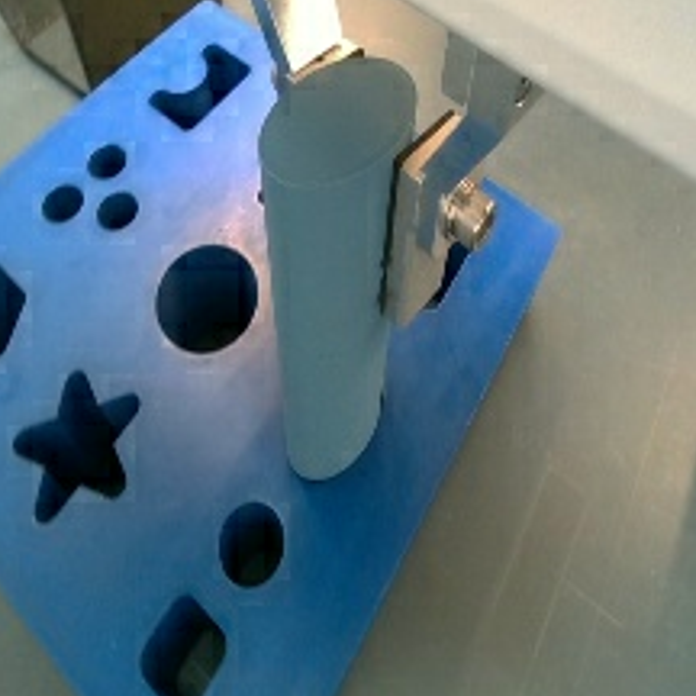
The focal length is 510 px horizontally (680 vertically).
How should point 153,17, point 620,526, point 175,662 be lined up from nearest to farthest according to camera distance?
1. point 175,662
2. point 620,526
3. point 153,17

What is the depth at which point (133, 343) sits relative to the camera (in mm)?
201

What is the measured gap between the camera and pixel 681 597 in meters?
0.222

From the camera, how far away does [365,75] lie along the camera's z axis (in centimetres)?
12.3

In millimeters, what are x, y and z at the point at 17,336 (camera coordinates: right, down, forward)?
(-134, -3, 199)

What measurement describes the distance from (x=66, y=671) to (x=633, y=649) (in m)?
0.217

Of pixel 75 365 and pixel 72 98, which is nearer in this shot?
pixel 75 365

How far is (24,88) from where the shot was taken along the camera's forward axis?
33.3cm

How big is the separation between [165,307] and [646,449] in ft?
0.769

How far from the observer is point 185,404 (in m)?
0.191

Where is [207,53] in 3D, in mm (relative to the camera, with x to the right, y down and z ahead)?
(-79, -125, 282)

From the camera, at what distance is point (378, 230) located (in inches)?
4.73

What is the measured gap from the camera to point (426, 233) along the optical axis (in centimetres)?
11.7

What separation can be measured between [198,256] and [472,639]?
0.171 m

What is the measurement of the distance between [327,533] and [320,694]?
38 millimetres

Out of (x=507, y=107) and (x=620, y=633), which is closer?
(x=507, y=107)

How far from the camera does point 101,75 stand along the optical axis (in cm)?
31.4

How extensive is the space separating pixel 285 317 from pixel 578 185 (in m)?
0.257

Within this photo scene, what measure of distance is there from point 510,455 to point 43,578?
19.8cm

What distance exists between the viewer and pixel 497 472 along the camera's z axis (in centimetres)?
24.1

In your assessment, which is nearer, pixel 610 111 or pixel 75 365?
pixel 610 111

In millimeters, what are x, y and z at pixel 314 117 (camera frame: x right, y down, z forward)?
(-8, -40, 117)

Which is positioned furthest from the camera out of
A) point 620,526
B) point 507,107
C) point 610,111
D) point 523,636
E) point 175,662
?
point 620,526
